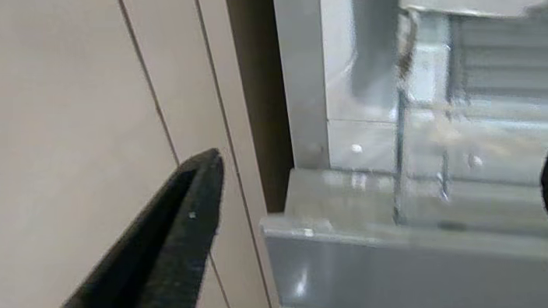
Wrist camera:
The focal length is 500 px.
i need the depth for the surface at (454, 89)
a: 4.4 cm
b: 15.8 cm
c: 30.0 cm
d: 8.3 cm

c: 30.0 cm

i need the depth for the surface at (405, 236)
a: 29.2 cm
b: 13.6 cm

a: 29.2 cm

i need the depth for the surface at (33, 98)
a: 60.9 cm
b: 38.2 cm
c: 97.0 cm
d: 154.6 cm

b: 38.2 cm

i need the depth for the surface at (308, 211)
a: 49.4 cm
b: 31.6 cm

b: 31.6 cm

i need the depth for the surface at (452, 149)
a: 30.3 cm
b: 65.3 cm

a: 30.3 cm

